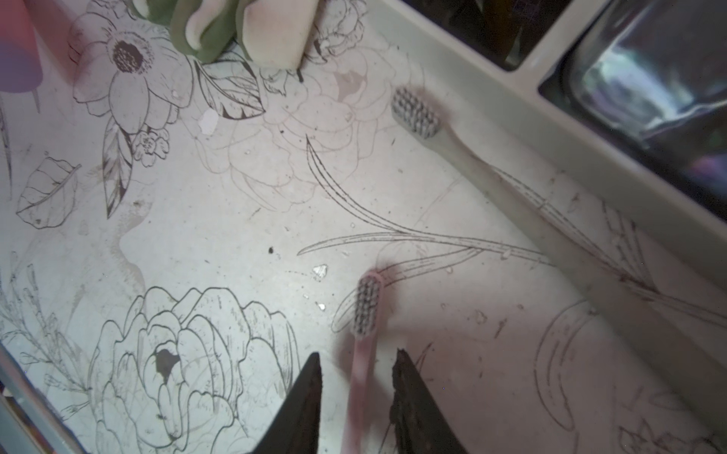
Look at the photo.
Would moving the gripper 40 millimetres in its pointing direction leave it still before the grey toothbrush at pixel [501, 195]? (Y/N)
N.
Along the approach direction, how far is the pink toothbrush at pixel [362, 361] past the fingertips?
Approximately 0.5 centimetres.
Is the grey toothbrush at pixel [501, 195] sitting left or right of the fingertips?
Right.
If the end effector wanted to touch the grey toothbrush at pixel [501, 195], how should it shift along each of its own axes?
Right: 5.1 centimetres / up: 5.5 centimetres / forward: 2.4 centimetres.
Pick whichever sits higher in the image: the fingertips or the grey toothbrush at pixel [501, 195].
The grey toothbrush at pixel [501, 195].
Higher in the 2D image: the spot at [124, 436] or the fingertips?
The fingertips.
